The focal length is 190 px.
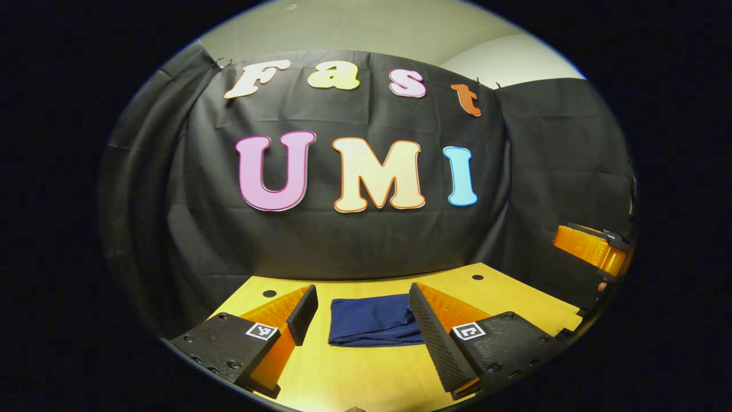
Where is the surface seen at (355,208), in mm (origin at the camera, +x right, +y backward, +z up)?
(-35, -624, 5)

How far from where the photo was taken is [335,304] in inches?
20.59

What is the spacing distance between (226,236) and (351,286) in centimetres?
56.4

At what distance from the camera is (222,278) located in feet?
1.982

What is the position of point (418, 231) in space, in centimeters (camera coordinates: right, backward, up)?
(20.0, -66.9, -9.5)

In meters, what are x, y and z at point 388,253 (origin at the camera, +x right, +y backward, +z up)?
(0.082, -0.665, -0.189)

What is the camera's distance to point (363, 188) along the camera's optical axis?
0.628m

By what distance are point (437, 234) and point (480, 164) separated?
0.439 m

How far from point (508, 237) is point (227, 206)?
1.376 metres

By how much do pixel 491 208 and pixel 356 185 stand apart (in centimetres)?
66.1

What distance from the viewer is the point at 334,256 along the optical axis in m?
0.640

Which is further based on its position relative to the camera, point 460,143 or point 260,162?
point 460,143

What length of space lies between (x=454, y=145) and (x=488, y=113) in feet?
1.322

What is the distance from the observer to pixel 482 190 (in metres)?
0.728

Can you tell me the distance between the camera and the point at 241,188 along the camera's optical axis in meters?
0.566

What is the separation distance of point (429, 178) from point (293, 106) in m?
0.626

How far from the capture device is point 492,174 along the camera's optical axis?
731 mm

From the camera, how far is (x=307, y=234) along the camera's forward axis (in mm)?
617

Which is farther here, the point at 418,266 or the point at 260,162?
the point at 418,266

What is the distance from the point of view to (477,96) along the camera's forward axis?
2.259 ft
